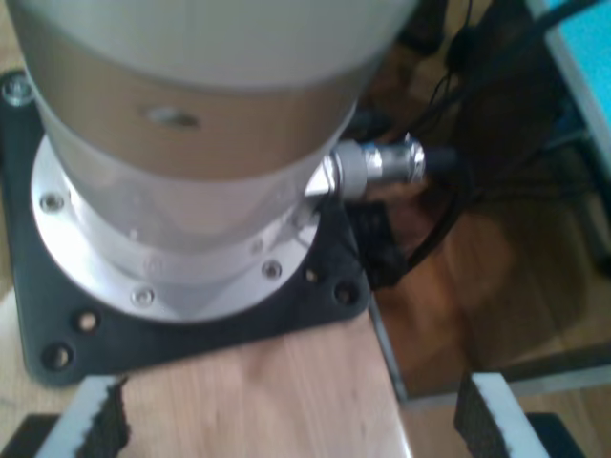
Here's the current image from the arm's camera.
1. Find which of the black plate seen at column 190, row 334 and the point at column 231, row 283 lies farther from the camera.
The black plate seen at column 190, row 334
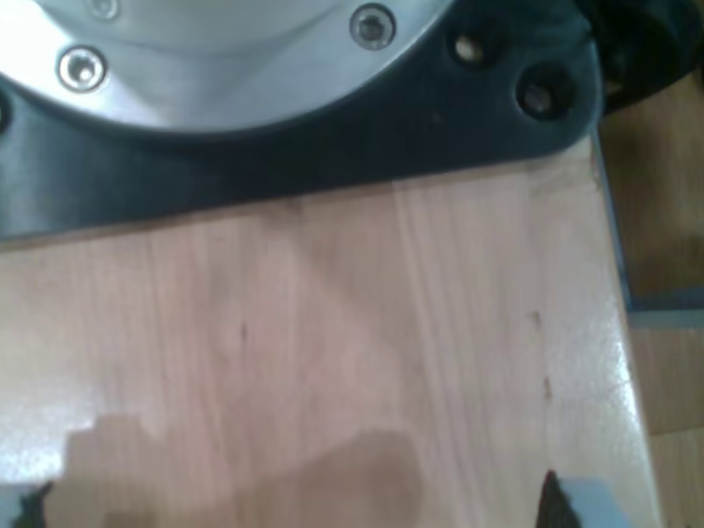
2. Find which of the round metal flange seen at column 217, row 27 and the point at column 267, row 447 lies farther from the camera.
The point at column 267, row 447
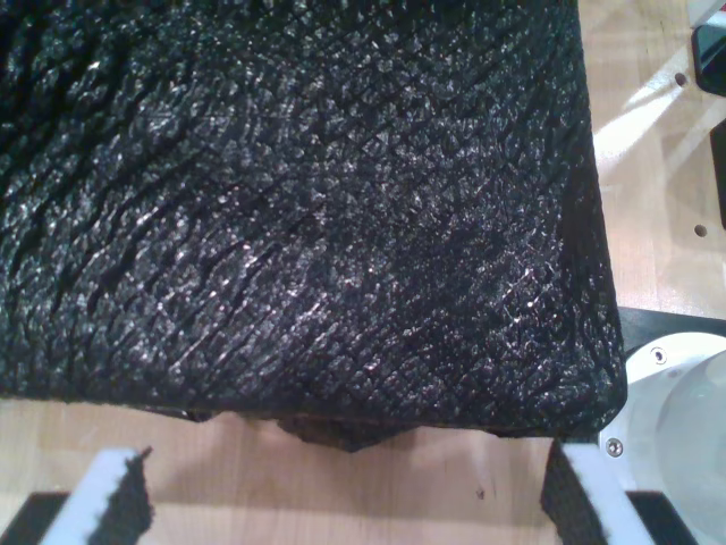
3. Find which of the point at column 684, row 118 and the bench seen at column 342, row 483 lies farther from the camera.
The point at column 684, row 118
